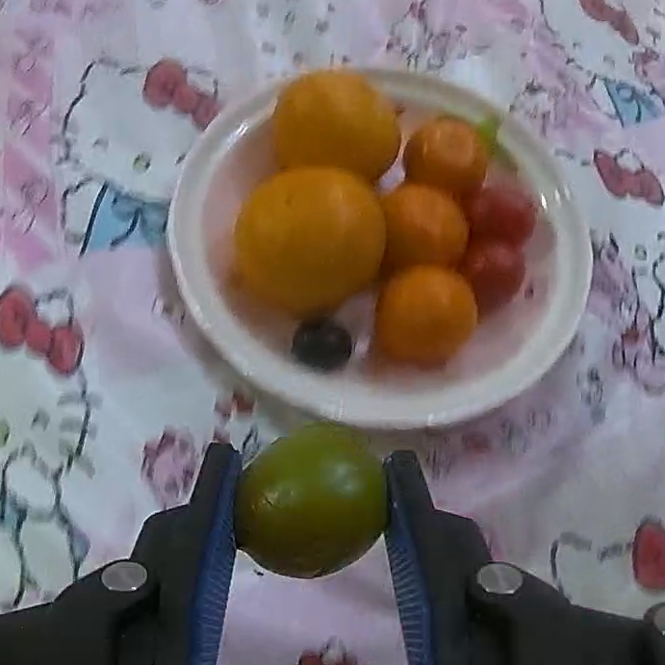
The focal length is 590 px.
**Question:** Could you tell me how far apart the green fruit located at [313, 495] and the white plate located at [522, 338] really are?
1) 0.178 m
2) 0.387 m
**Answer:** 1) 0.178 m

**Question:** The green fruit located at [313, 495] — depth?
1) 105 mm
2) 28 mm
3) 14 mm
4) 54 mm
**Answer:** 1) 105 mm

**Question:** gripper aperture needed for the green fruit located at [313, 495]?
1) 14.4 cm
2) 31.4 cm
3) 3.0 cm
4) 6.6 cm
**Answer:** 3) 3.0 cm

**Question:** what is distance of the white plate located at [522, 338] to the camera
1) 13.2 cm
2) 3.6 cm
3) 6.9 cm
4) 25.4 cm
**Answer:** 4) 25.4 cm

